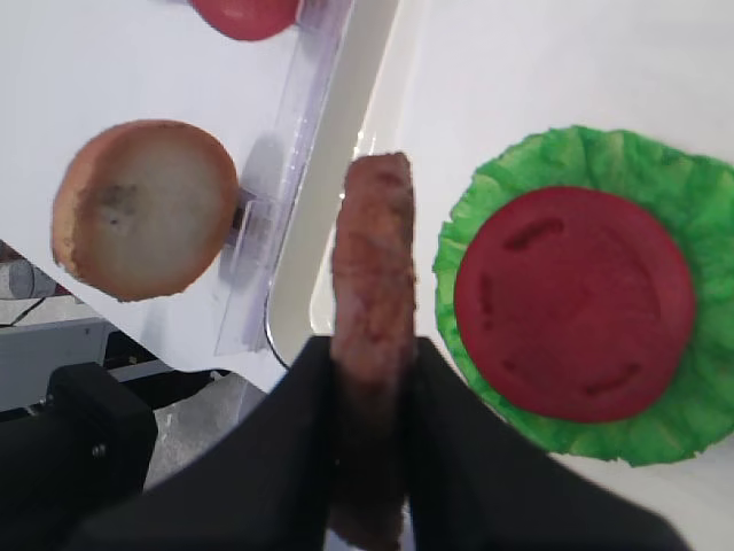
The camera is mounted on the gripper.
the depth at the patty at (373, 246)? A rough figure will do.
4 inches

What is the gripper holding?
It is holding a brown toy-like burger patty seen edge-on.

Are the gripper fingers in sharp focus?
No, they are blurry.

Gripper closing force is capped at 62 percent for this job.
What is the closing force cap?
62 percent

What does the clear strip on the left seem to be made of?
It seems to be made of transparent plastic.

